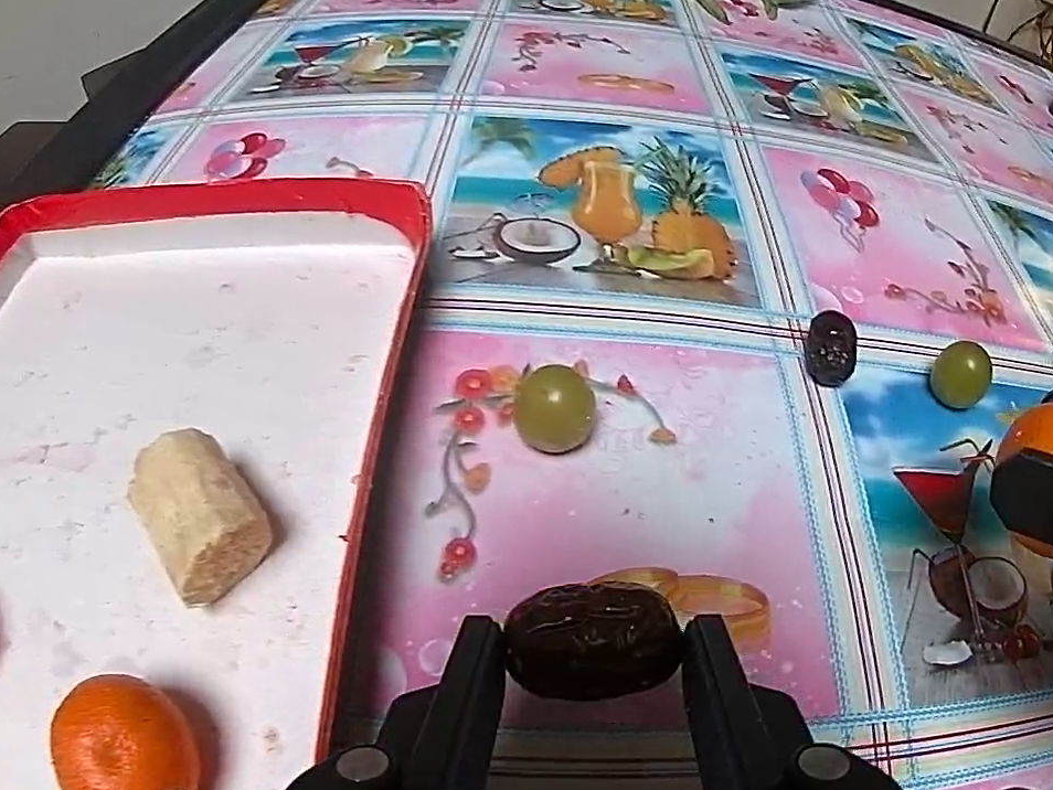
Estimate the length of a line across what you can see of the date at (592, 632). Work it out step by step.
Real size ≈ 2.2 cm
Edge pixels: (591, 583), (595, 702)
Size in the image = √((595 − 591)² + (702 − 583)²) = 119 px
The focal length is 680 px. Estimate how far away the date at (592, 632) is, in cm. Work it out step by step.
Depth = focal length × real size ÷ size in the image = 680 × 2.2 ÷ 119 = 12.6 cm
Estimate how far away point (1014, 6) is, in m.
1.074
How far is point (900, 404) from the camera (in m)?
0.230
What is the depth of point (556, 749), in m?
0.152
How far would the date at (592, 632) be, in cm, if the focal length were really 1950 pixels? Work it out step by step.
Depth = focal length × real size ÷ size in the image = 1950 × 2.2 ÷ 119 = 36.1 cm
